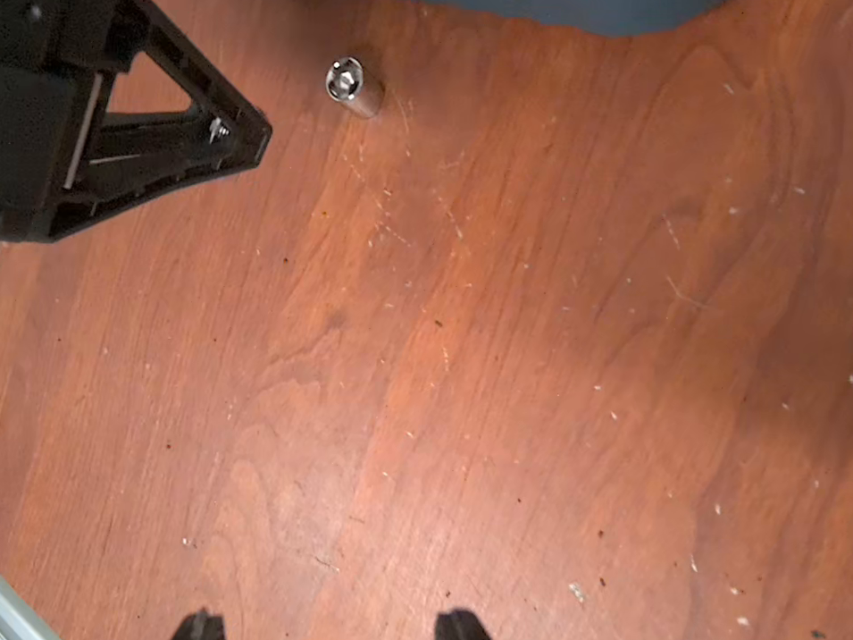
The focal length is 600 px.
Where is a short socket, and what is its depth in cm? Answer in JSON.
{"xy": [357, 91], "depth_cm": 23.5}
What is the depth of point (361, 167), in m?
0.254
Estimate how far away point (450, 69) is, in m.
0.237
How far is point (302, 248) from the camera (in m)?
0.265
